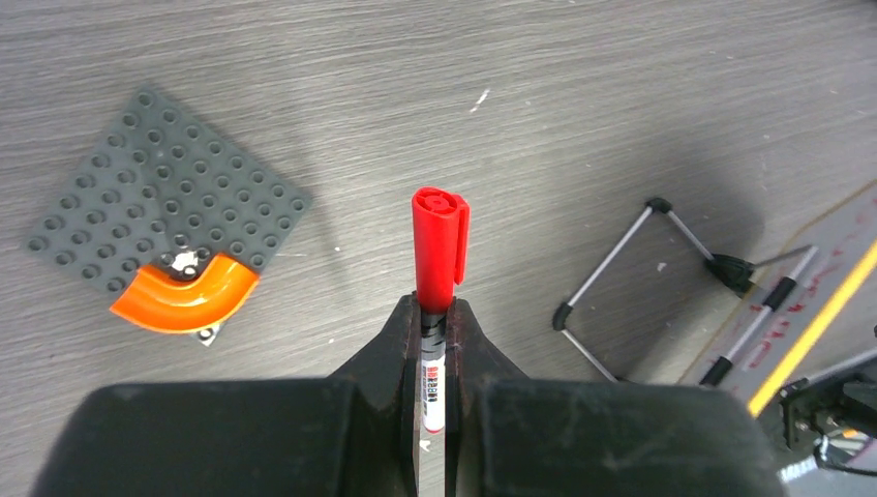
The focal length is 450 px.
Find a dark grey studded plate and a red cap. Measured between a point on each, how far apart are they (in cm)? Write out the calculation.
Dark grey studded plate: at (169, 194), depth ~ 29.2 cm
Red cap: at (440, 207), depth ~ 11.0 cm
Difference across the image ~ 18.0 cm
Depth difference = 29.2 - 11.0 = 18.2 cm
Straight-line distance = sqrt(difference across the image**2 + depth difference**2) = sqrt(18.0**2 + 18.2**2) = 25.6 cm
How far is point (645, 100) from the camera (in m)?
0.395
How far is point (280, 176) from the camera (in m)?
0.318
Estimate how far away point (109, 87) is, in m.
0.280
